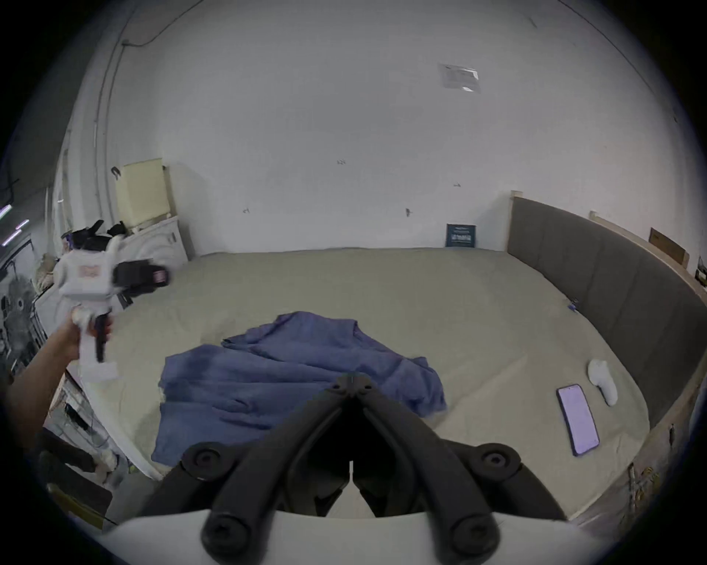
(1) What's the distance from my viewpoint to the surface at 185,267? No need to be exact.
Solution: ~1087 millimetres
(2) Can you tell how far the surface at 535,282 is from the camera? No need to be exact.
Solution: ~588 millimetres
(3) Taking depth into account, what's the distance between the surface at 189,168 and the surface at 535,282? No need to be exact.
Solution: ~2086 millimetres
